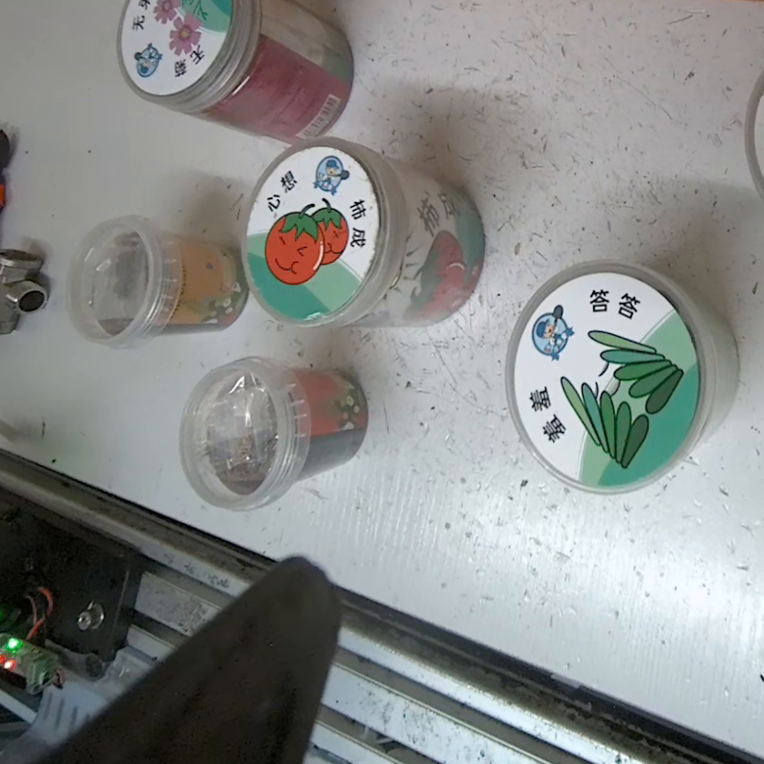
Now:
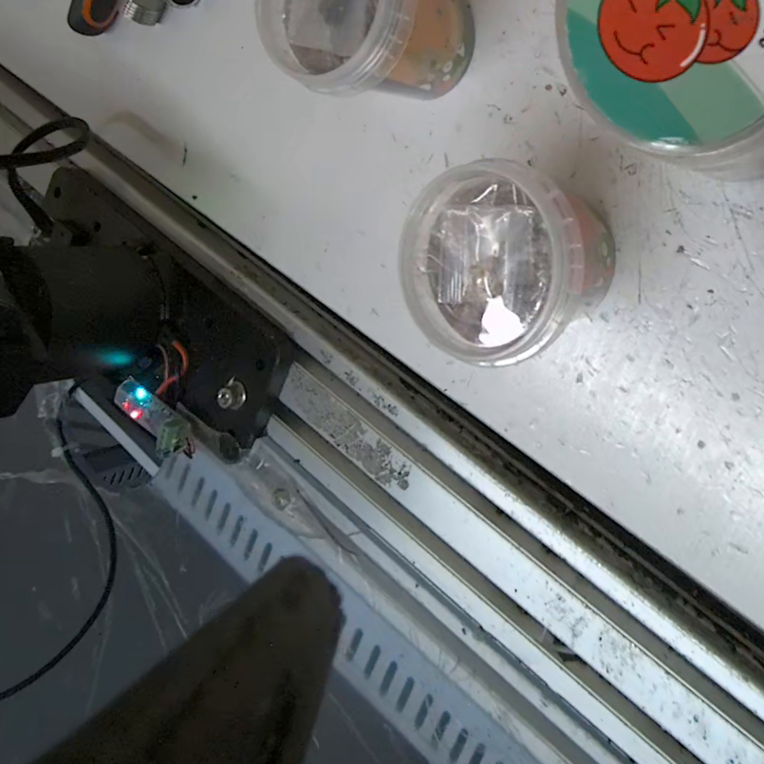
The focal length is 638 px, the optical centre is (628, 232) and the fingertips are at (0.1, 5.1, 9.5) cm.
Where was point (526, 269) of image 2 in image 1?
[268, 428]
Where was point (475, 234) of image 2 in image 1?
[234, 415]
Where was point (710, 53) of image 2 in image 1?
[327, 257]
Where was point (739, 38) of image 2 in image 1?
[340, 244]
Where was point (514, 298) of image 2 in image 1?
[263, 452]
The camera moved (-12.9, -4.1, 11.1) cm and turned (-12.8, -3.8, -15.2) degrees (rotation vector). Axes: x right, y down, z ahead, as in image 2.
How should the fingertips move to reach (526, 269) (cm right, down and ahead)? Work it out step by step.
Same point in image 1: (268, 428)
Lens distortion: small
With the camera's turn undone = (268, 428) rotated by (12.8, 3.8, 15.2) degrees = (312, 189)
Parallax in x = 312 − 526 = -214 px
Pixels from centre = 312 − 628 = -316 px
Depth = (focal length × move right − pixels from centre × move ahead) / parallax = (638 × (-12.9) − (-316) × 11.1) / (-214) = (-8230.2 − (-3507.6)) / (-214) = -4722.6 / (-214) = 22.1 cm
Right of the camera = (x − centre x) × depth / focal length = (526 − 628) × 22.1 / 638 = -3.5 cm
Down from the camera = (y − centre y) × depth / focal length = (269 − 232) × 22.1 / 638 = 1.3 cm
Offset = (right, down, depth) − fingertips = (-3.5, 1.3, 22.1) − (0.1, 5.1, 9.5) = (-3.6, -3.8, 12.6) cm
If I closed now, would that point be between the fingertips? no
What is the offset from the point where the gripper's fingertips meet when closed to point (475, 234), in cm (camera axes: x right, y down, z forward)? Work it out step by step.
Same point in image 1: (234, 415)
Lens distortion: small
With the camera's turn undone = (234, 415) rotated by (12.8, 3.8, 15.2) degrees = (283, 169)
Parallax in x = 283 − 475 = -192 px
Pixels from centre = 283 − 628 = -345 px
Depth = (focal length × move right − pixels from centre × move ahead) / parallax = (638 × (-12.9) − (-345) × 11.1) / (-192) = (-8230.2 − (-3829.5)) / (-192) = -4400.7 / (-192) = 22.9 cm
Right of the camera = (x − centre x) × depth / focal length = (475 − 628) × 22.9 / 638 = -5.5 cm
Down from the camera = (y − centre y) × depth / focal length = (234 − 232) × 22.9 / 638 = 0.1 cm
Offset = (right, down, depth) − fingertips = (-5.5, 0.1, 22.9) − (0.1, 5.1, 9.5) = (-5.6, -5.0, 13.4) cm
If I closed now, would that point be between the fingertips? no
